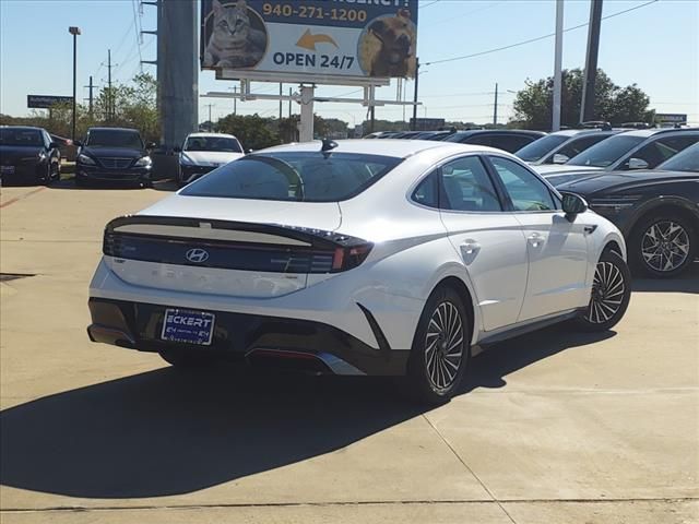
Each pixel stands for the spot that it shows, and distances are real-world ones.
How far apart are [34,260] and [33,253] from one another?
0.54 metres

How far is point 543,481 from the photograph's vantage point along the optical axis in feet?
13.6

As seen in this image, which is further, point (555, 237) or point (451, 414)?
point (555, 237)

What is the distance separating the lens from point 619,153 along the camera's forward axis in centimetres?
1210

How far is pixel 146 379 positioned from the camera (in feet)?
18.9

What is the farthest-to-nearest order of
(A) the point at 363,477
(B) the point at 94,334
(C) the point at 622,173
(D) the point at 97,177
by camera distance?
(D) the point at 97,177 → (C) the point at 622,173 → (B) the point at 94,334 → (A) the point at 363,477

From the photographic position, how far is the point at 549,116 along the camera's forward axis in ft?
188

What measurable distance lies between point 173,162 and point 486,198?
22363 mm

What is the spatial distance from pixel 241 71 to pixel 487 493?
30.5 meters

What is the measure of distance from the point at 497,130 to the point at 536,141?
7.93 feet

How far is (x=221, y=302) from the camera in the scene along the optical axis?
15.0 ft

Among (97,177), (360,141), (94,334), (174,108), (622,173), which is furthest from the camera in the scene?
(174,108)

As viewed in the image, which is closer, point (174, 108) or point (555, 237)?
point (555, 237)

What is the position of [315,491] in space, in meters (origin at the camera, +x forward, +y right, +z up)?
(4.00, -0.16, -1.06)

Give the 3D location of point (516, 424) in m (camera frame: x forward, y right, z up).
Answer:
(4.93, 0.95, -0.92)

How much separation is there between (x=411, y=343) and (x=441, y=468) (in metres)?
0.79

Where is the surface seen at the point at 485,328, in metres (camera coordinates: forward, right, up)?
(5.57, 0.87, -0.42)

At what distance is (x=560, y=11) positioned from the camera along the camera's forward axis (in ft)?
92.0

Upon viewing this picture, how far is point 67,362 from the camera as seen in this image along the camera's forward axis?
241 inches

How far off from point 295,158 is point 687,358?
10.6 ft

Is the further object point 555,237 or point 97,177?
point 97,177

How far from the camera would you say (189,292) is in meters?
4.68

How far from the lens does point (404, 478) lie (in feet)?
13.6
